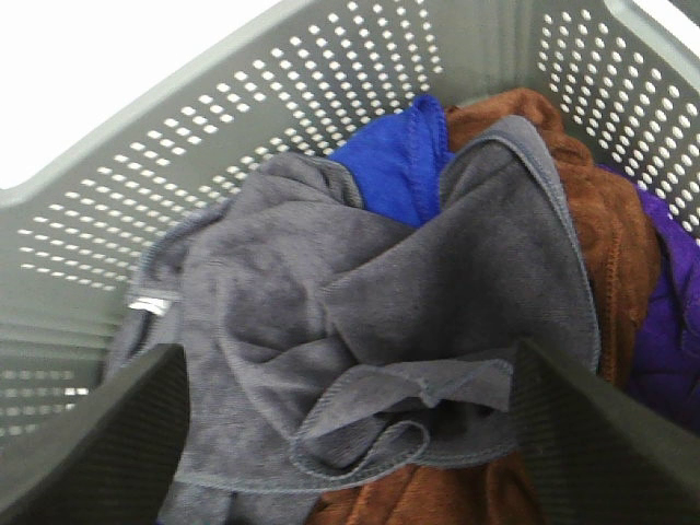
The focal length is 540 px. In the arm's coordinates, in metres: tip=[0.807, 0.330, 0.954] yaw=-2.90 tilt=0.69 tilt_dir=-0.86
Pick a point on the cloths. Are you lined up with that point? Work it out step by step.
Cloths: at (383, 272)
Where the gripper would land, going straight down: (410, 377)
Offset right in the picture ≈ -0.024 m
Offset up in the picture ≈ 0.046 m
Picture right, in the arm's axes = (cos(yaw), sin(yaw)) = (cos(-2.90), sin(-2.90)) = (-0.971, -0.239)
Picture up, in the arm's axes = (-sin(yaw), cos(yaw)) = (0.239, -0.971)
Move = offset right · picture right + offset up · picture up = -0.024 · (-0.971, -0.239) + 0.046 · (0.239, -0.971) = (0.034, -0.039) m
New position = tip + move = (0.807, 0.330) + (0.034, -0.039) = (0.841, 0.291) m
Length of the move = √(0.034² + (-0.039)²) = 0.052 m
Lined up (within 0.02 m)? 0.052 ≥ 0.02, so no
